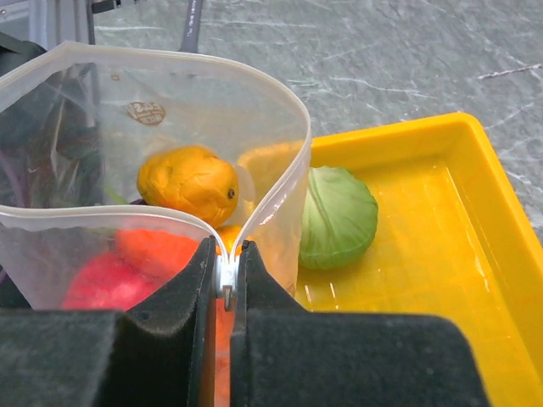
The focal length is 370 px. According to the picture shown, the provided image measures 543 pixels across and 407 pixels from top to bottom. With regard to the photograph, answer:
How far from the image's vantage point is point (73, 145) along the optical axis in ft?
0.764

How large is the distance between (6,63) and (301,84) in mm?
326

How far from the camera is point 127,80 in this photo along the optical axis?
0.225 m

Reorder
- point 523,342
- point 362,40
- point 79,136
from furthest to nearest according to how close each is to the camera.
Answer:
point 362,40 > point 523,342 > point 79,136

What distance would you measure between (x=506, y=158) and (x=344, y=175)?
221mm

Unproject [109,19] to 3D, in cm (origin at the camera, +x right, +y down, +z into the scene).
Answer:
(-24.6, -28.0, 53.7)

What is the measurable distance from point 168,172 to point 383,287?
0.813 ft

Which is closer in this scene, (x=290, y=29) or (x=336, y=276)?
(x=336, y=276)

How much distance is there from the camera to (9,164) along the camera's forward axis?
198mm

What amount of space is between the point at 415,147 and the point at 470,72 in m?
0.160

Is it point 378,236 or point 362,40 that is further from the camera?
point 362,40

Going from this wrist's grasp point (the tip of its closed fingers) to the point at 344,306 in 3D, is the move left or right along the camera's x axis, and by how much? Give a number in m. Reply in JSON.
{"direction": "right", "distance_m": 0.088}

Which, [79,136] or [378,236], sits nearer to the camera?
[79,136]

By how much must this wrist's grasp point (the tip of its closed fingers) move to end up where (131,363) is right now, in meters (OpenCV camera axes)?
(0.003, -0.002, -0.113)

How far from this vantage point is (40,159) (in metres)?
0.215

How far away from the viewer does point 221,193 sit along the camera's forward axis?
0.793ft

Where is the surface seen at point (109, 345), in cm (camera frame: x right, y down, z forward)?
(-1.4, 1.2, 3.0)

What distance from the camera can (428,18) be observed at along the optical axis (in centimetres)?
51.9

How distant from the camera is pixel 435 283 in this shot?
37.8cm

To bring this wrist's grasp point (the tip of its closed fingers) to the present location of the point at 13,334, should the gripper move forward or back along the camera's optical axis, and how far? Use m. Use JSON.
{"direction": "back", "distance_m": 0.118}

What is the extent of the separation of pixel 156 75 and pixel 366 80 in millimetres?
331

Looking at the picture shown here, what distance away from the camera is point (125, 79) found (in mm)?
224

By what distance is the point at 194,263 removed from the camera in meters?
0.111

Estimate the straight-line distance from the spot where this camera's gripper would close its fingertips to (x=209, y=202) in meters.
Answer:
0.097

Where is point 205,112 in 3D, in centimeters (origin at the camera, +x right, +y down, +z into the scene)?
(-4.4, -6.0, 24.0)

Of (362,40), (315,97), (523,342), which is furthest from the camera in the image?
(362,40)

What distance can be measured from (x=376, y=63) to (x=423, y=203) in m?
0.201
